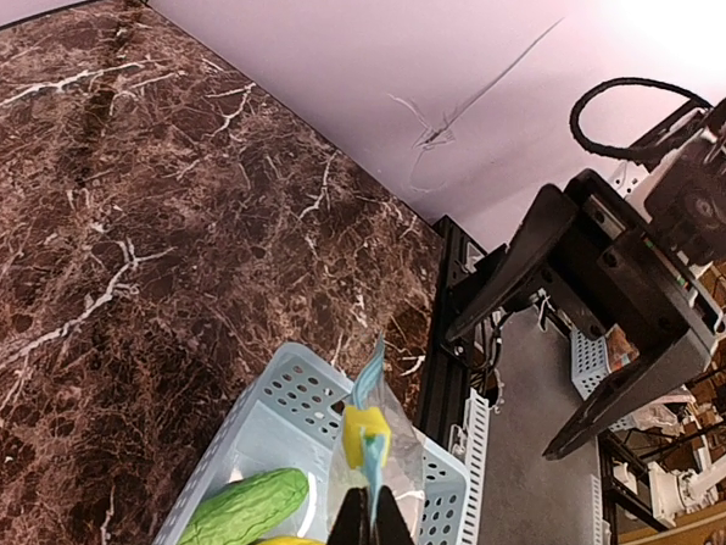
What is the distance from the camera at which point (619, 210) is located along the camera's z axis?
173mm

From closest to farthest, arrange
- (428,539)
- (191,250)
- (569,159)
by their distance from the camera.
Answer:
(428,539) < (191,250) < (569,159)

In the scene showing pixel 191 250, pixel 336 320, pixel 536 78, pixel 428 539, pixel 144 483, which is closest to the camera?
pixel 144 483

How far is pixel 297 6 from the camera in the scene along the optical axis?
578 mm

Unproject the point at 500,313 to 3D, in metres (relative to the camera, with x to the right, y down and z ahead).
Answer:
(0.225, 0.067, 0.659)

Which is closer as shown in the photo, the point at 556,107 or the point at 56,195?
the point at 56,195

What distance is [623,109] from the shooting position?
56.2cm

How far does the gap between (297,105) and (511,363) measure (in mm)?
566

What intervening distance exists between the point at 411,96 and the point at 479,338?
398mm

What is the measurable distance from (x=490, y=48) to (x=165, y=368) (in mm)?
608

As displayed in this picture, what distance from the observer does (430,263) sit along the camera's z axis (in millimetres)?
641

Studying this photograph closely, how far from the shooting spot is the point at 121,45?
0.453 m

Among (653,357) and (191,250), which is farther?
(191,250)

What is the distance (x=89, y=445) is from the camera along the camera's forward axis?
0.759 ft

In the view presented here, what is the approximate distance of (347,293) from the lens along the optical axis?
48.5cm

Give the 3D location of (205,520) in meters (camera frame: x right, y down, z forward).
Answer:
(-0.102, 0.159, 0.224)

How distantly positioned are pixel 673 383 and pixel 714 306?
1.89 inches

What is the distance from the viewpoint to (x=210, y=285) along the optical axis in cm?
37.1

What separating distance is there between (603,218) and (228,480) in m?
0.304

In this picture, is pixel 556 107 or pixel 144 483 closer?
pixel 144 483

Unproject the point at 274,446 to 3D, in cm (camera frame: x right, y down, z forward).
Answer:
(-7.4, 14.5, 32.3)

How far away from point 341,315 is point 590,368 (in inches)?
21.40

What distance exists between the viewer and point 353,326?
463 mm
